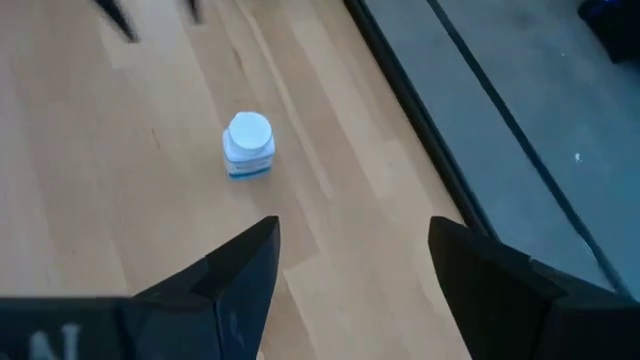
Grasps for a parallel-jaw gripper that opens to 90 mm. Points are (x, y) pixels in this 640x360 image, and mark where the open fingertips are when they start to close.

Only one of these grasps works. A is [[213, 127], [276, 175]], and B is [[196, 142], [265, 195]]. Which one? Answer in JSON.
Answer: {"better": "A", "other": "slips"}

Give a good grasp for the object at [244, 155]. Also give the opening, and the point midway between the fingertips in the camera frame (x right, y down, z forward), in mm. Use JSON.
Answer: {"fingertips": [[212, 141], [283, 149]], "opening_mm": 71, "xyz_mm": [-73, -32, 329]}

